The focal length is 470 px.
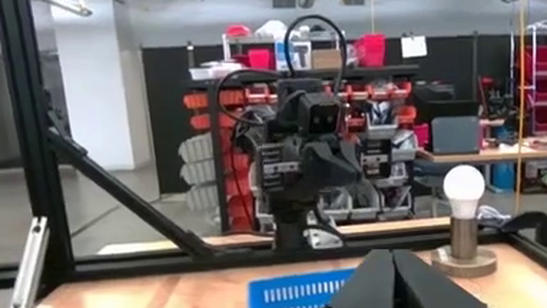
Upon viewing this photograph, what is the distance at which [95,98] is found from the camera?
5.053 metres

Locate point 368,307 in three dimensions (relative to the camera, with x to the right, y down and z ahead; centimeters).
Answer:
(1.5, 2.4, 7.1)

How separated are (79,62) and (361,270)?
5.397 meters

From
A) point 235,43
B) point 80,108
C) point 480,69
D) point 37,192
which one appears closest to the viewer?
point 37,192

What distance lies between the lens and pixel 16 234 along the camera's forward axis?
3347 millimetres

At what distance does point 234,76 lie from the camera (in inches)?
90.25

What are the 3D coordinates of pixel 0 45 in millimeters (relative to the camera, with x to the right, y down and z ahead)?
(-373, -149, 720)

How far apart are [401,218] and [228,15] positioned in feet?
10.893

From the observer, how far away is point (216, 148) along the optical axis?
2562 millimetres

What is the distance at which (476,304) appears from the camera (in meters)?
0.069

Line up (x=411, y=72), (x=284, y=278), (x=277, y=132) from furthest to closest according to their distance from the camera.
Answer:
1. (x=411, y=72)
2. (x=277, y=132)
3. (x=284, y=278)

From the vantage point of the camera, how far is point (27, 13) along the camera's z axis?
0.724m

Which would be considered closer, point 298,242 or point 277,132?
point 277,132

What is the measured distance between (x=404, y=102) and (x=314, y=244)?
1.708 meters

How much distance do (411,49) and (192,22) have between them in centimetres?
225.9

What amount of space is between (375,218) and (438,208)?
86.8cm

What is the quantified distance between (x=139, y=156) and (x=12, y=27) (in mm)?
4504

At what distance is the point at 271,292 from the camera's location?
53.4 centimetres

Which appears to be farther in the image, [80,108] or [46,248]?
[80,108]

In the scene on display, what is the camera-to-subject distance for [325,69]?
7.532ft

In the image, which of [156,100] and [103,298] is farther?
[156,100]

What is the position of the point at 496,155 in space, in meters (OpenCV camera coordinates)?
(1.076, 0.003, 2.119)

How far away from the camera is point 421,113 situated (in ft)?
7.623
